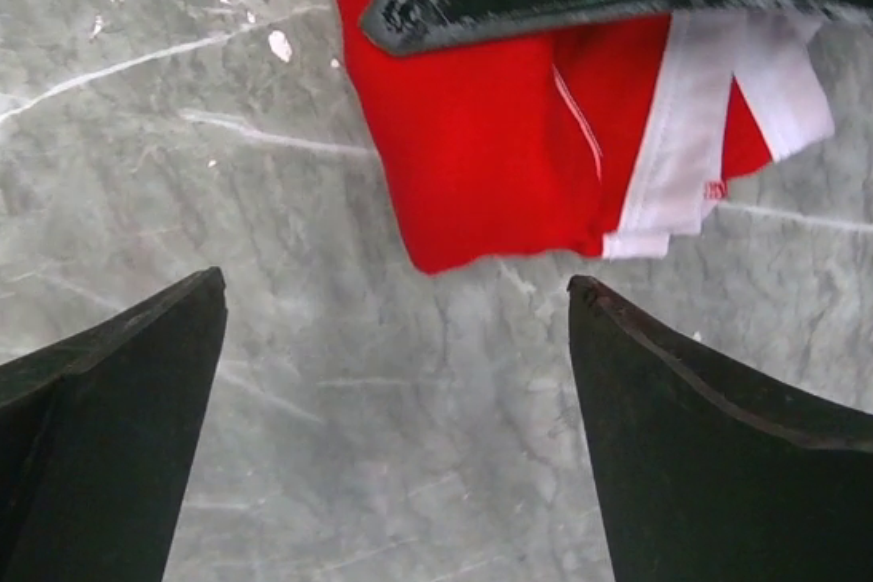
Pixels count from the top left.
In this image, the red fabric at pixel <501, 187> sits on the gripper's right.
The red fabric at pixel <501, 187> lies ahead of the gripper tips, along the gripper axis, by 4 cm.
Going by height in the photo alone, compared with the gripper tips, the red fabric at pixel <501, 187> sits higher.
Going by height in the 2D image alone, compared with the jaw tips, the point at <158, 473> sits lower.
